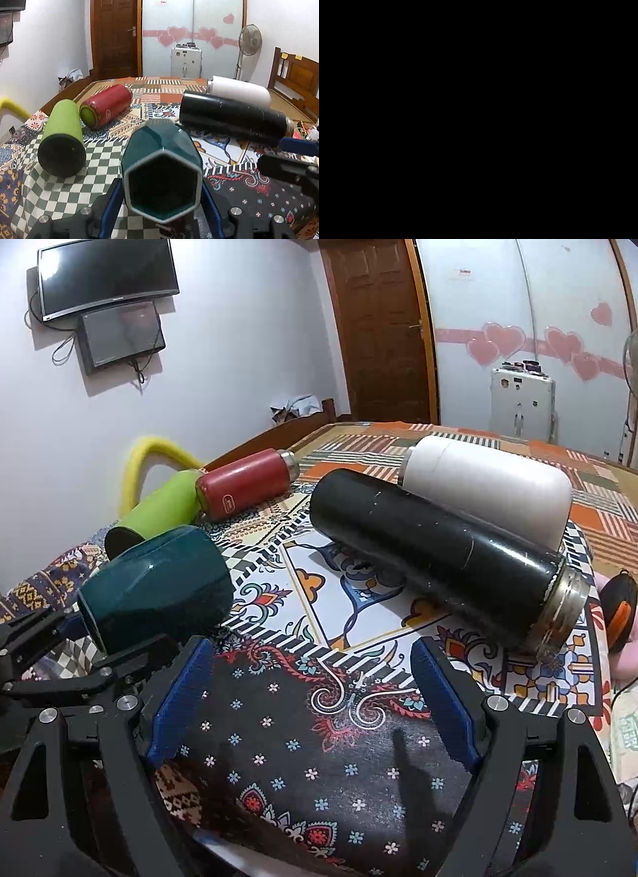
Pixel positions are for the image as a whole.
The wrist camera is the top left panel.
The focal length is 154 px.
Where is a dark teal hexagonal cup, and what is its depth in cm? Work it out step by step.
Position in the image: (161, 153)
Endpoints: (121, 176), (202, 166)
Apparent size = √((202 − 121)² + (176 − 166)²) = 82 px
Physical size ≈ 4.7 cm
Distance from the camera = focal length × physical size / apparent size = 154 × 4.7 / 82 = 8.8 cm
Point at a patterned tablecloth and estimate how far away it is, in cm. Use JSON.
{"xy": [44, 200], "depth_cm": 13.5}
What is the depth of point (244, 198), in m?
0.146
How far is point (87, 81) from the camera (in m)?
1.104
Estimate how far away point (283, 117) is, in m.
0.194
